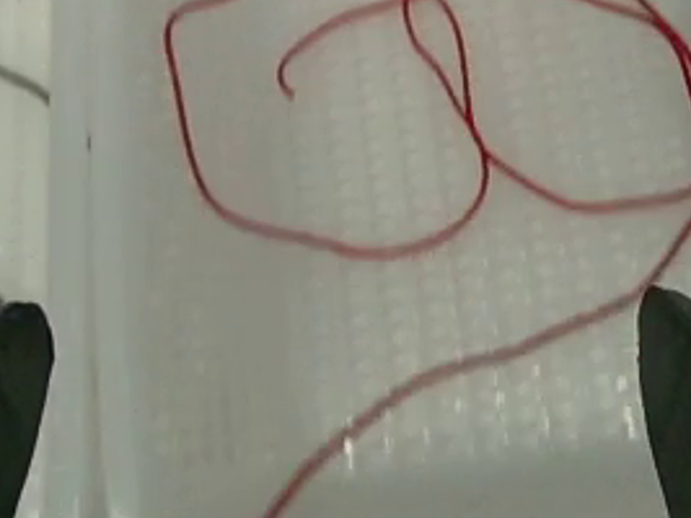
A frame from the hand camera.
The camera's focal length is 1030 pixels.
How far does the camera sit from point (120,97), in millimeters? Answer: 362 mm.
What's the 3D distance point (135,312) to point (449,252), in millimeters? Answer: 140 mm.
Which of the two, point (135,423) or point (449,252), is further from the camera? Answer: Point (449,252).
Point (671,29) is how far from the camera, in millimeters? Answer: 429 mm.
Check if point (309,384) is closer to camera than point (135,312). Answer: No.
